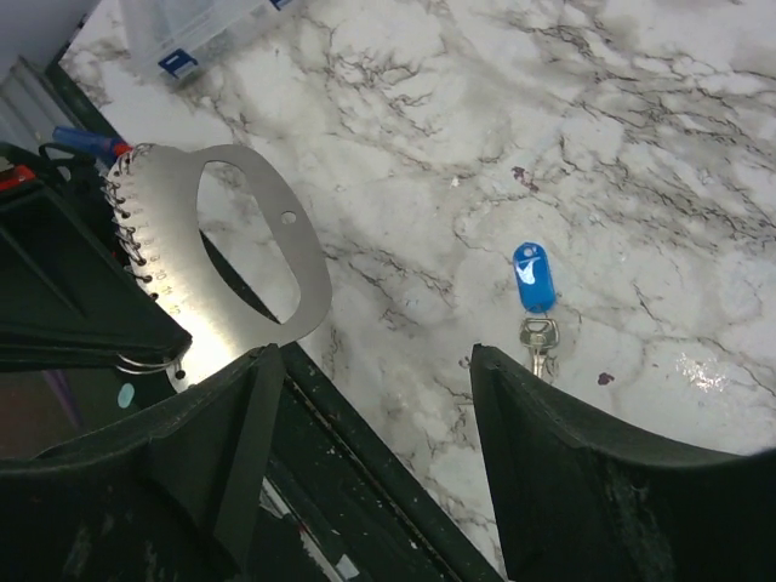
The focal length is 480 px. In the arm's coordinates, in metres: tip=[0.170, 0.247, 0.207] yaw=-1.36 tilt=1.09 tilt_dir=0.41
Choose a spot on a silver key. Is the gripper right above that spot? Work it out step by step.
Silver key: pixel (540, 336)
Where the gripper would land: (484, 369)
Gap right in the picture ≈ 0.039 m
Gap up in the picture ≈ 0.021 m
Picture right, in the arm's axes = (cos(yaw), sin(yaw)) = (cos(-1.36), sin(-1.36)) = (0.209, -0.978)
Picture up, in the arm's axes = (-sin(yaw), cos(yaw)) = (0.978, 0.209)
Move = gap right × picture right + gap up × picture up = 0.039 × (0.209, -0.978) + 0.021 × (0.978, 0.209) = (0.029, -0.034) m
New position = tip + move = (0.170, 0.247) + (0.029, -0.034) = (0.199, 0.213) m
Length of the move = √(0.029² + (-0.034)²) = 0.045 m
Lined up (within 0.02 m)? 0.045 ≥ 0.02, so no
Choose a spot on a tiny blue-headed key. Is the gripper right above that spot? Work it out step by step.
Tiny blue-headed key: pixel (531, 266)
Where the gripper would land: (484, 369)
Gap right in the picture ≈ 0.037 m
Gap up in the picture ≈ 0.069 m
Picture right, in the arm's axes = (cos(yaw), sin(yaw)) = (cos(-1.36), sin(-1.36)) = (0.209, -0.978)
Picture up, in the arm's axes = (-sin(yaw), cos(yaw)) = (0.978, 0.209)
Move = gap right × picture right + gap up × picture up = 0.037 × (0.209, -0.978) + 0.069 × (0.978, 0.209) = (0.075, -0.022) m
New position = tip + move = (0.170, 0.247) + (0.075, -0.022) = (0.245, 0.225) m
Length of the move = √(0.075² + (-0.022)²) = 0.078 m
Lined up (within 0.02 m)? 0.078 ≥ 0.02, so no
